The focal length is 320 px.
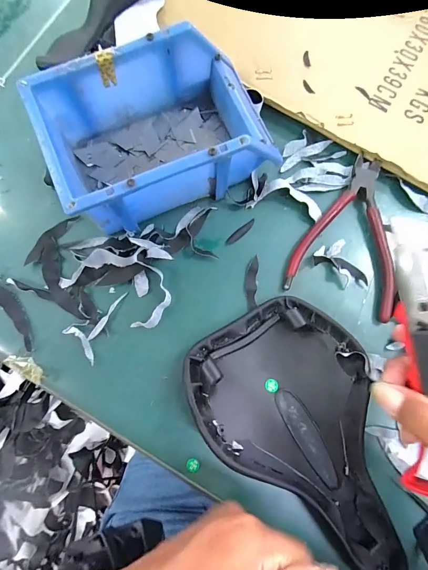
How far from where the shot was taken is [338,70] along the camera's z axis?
314 millimetres

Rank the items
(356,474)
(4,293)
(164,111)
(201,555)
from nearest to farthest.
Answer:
(201,555), (356,474), (4,293), (164,111)

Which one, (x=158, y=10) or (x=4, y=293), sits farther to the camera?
(x=158, y=10)

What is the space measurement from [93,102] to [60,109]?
2.8 cm

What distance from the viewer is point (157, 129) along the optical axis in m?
0.310

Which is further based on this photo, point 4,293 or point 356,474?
point 4,293

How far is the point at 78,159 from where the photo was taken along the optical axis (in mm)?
305

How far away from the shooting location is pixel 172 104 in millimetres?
313

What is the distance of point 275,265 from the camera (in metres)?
0.294

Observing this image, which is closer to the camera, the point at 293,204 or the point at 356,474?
the point at 356,474

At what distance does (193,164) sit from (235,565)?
0.245m

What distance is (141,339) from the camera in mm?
280

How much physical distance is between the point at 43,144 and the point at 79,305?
0.429ft

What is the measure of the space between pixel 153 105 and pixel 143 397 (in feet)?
0.887

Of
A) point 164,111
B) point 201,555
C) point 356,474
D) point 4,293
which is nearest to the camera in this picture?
point 201,555

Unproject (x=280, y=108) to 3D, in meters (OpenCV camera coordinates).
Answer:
(0.065, -0.171, 0.310)

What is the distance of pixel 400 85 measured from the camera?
0.312m

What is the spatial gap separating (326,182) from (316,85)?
9.7 cm

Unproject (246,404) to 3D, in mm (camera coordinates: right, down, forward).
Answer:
(25, 92, 245)

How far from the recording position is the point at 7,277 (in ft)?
0.948

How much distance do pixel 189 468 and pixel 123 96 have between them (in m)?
0.324

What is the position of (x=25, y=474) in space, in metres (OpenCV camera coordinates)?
(-0.454, 0.458, 0.768)

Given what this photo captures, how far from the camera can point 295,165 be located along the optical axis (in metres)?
0.311
